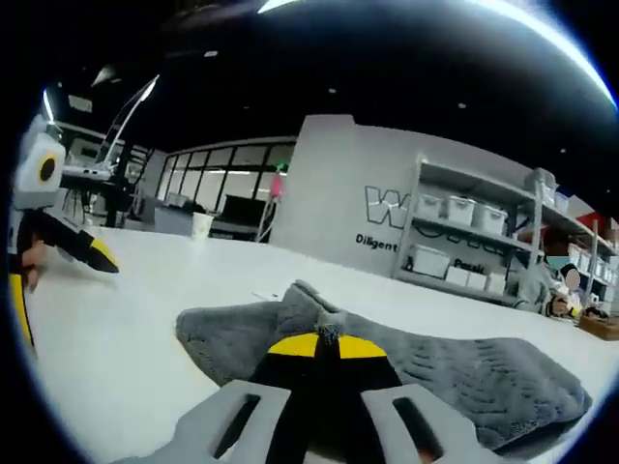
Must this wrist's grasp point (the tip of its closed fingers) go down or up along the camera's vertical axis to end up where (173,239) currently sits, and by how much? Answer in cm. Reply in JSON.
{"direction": "up", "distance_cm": 6.3}

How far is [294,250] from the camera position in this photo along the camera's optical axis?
275.2cm

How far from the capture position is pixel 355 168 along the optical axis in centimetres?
259.9

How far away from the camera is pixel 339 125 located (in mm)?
2629

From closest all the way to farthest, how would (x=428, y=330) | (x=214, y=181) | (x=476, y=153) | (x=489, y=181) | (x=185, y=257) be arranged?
(x=428, y=330), (x=185, y=257), (x=489, y=181), (x=476, y=153), (x=214, y=181)

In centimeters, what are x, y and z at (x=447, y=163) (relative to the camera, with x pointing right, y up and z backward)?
(166.1, 103.1, -220.0)

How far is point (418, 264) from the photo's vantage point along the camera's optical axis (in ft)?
6.302

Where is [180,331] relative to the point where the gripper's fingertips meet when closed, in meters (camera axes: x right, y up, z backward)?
(-0.129, -0.020, -0.002)

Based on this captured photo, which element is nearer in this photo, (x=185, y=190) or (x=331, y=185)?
(x=331, y=185)

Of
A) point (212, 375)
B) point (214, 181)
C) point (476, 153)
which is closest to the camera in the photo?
point (212, 375)

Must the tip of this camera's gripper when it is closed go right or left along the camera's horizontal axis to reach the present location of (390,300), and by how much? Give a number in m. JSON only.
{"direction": "right", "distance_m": 0.150}

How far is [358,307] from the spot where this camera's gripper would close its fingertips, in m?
0.238

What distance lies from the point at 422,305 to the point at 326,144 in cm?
271.0

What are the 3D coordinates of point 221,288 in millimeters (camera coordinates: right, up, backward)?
(-152, -71, -278)

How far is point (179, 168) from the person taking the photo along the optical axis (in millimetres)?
4699

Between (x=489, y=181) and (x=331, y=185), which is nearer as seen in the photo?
(x=489, y=181)

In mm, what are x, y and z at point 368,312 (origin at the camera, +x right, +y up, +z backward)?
(80, -122, -333)

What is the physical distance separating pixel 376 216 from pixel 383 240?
1.039ft

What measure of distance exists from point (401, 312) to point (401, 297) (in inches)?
5.45

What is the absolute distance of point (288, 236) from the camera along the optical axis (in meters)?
2.766

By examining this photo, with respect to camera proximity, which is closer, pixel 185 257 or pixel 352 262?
pixel 185 257

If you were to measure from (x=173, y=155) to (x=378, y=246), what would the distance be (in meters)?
6.484

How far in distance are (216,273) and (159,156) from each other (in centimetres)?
680.7

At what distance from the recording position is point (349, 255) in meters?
2.588

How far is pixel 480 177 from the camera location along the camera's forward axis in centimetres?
150.2

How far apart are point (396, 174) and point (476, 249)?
1.423 metres

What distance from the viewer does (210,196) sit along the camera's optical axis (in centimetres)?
417.9
